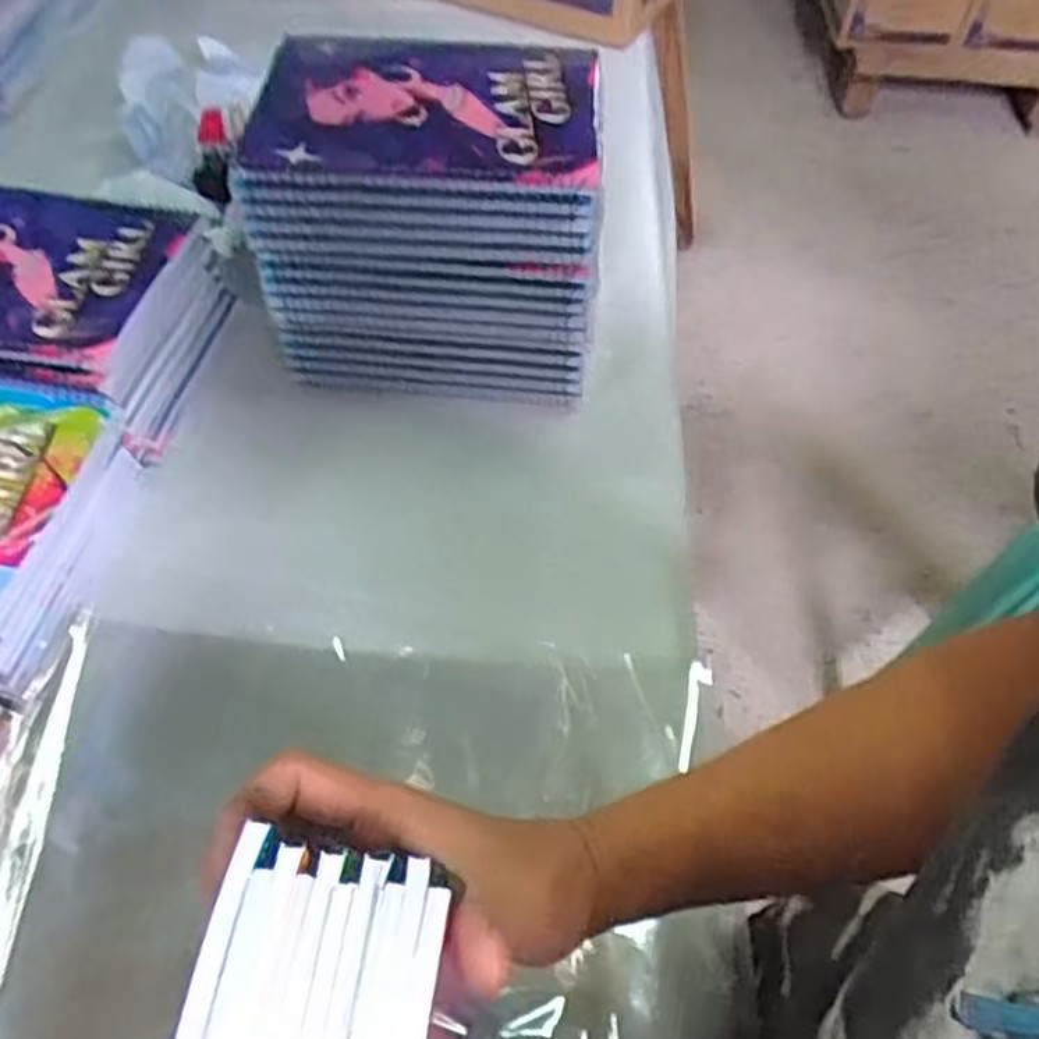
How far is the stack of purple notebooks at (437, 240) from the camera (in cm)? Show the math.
Endpoints: (232, 193), (601, 193)
Real size ≈ 23.9 cm
Apparent size = 601 − 232 = 369 px
Focal length ≈ 940 px
Depth = focal length × real size ÷ apparent size = 940 × 23.9 ÷ 369 = 60.9 cm
